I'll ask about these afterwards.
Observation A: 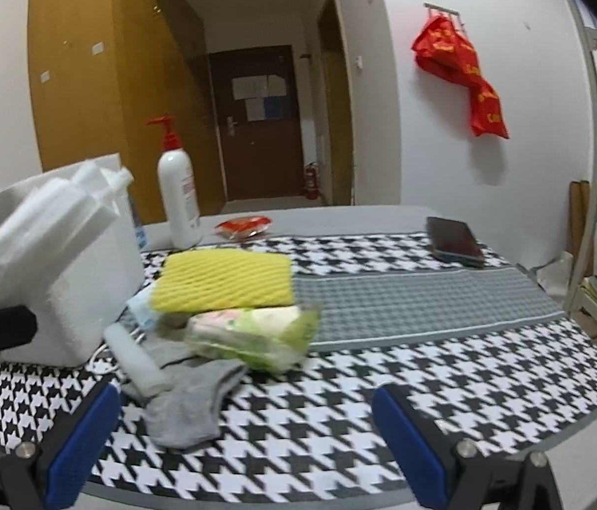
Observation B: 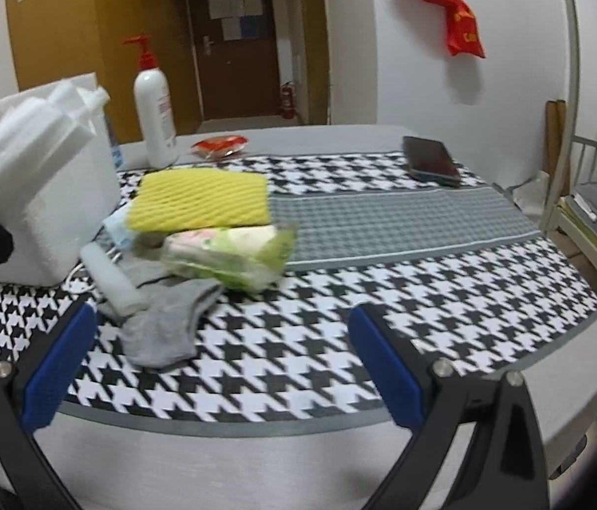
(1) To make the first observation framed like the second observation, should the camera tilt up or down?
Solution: down
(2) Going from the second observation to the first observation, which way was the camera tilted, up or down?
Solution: up
